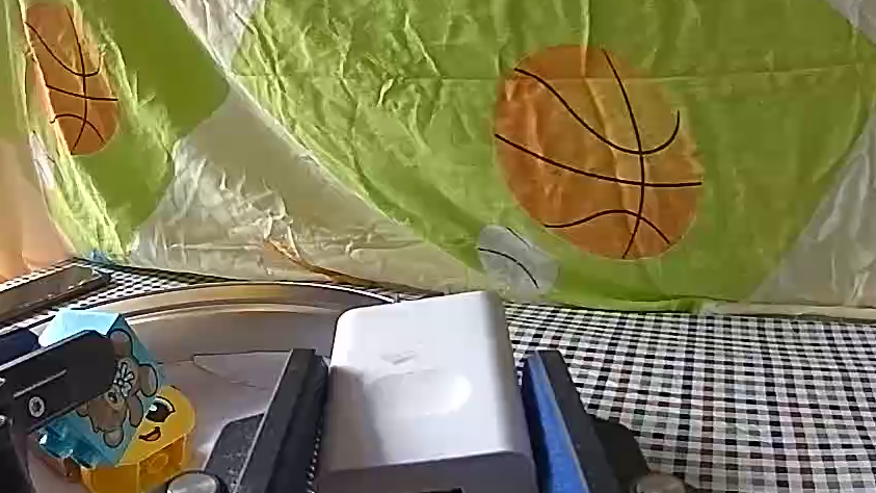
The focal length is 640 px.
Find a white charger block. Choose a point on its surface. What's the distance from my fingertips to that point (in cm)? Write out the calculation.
Where the fingertips would meet: pixel (426, 377), depth ≈ 12.9 cm
White charger block: pixel (427, 436), depth ≈ 10.1 cm
Ahead = object depth - fingertip depth = 10.1 - 12.9 = -2.8 cm
Right of the fingertips ≈ 0.0 cm
Down from the fingertips ≈ 0.2 cm
Distance = √(ahead² + right² + down²) = √((-2.8)² + 0.0² + 0.2²) = 2.8 cm
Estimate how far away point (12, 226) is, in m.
0.682
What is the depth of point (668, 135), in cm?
43.5
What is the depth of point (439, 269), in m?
0.543
